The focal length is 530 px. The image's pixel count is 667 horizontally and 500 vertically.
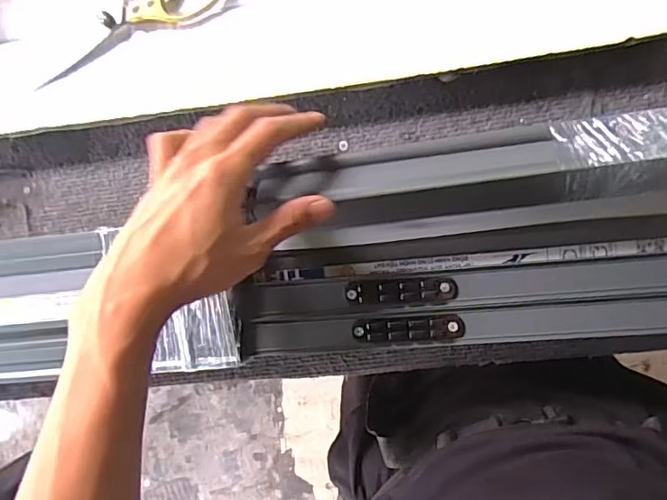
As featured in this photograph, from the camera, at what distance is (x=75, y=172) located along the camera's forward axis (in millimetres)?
488

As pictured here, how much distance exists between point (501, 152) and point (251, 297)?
212 mm

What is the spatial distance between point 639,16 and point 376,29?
7.32 inches

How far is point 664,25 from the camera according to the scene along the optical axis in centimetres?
35.5

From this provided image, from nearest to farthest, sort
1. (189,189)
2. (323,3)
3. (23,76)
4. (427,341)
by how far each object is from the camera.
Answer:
(189,189) → (427,341) → (323,3) → (23,76)

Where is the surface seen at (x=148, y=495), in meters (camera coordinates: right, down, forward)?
(-0.556, 0.753, 1.622)

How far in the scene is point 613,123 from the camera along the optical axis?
0.334m

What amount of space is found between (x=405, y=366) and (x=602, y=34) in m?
0.285

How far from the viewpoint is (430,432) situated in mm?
432

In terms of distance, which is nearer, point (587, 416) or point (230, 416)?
point (587, 416)

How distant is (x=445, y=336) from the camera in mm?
380

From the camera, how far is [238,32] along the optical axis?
44.2cm

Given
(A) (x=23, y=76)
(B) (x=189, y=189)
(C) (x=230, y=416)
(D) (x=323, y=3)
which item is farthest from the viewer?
(C) (x=230, y=416)

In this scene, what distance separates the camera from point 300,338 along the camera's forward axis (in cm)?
40.8

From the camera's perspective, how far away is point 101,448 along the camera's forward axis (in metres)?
0.298

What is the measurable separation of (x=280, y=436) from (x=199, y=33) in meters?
1.303

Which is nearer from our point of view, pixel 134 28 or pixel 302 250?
pixel 302 250

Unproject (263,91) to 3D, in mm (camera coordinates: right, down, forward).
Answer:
(-51, -120, 430)

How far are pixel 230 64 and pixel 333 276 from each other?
0.603 feet

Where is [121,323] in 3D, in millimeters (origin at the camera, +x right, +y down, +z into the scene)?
(-115, 42, 303)

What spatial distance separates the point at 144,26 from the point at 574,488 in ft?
1.528

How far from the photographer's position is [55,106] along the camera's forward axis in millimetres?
467

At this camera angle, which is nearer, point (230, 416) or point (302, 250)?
point (302, 250)
